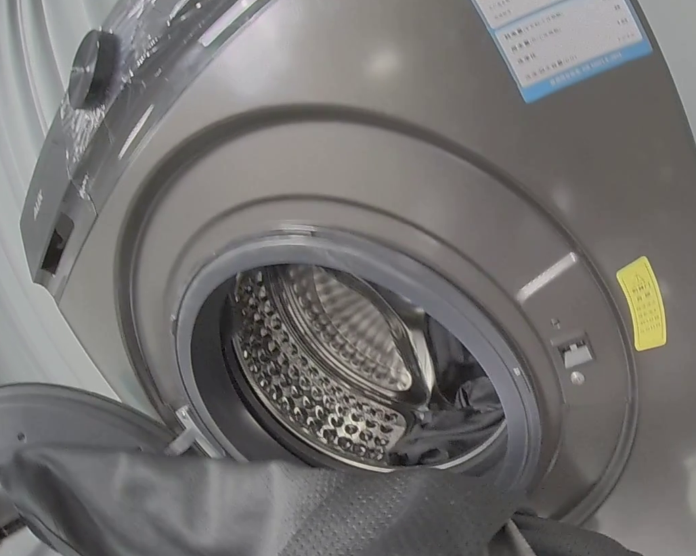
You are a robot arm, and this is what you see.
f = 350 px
How far off is pixel (187, 134) from whoever took this picture, in mm?
Answer: Approximately 216 millimetres.
How far off is pixel (280, 21) from whoever took this picture, in mm?
Answer: Approximately 168 millimetres.
How far off is pixel (592, 289) from whoever took this picture, in mm?
Answer: Approximately 154 millimetres.
How far off is pixel (608, 30) from whoever took this picture, in mm?
Answer: Approximately 108 millimetres.
How far off is pixel (291, 62) from whoever took this picture, in mm?
Answer: Approximately 174 millimetres.
How far off is pixel (451, 385) from whoever took this picture, in mm?
Answer: Approximately 568 millimetres.
How far does the camera sit from pixel (280, 439), in mm?
Answer: Approximately 392 millimetres.
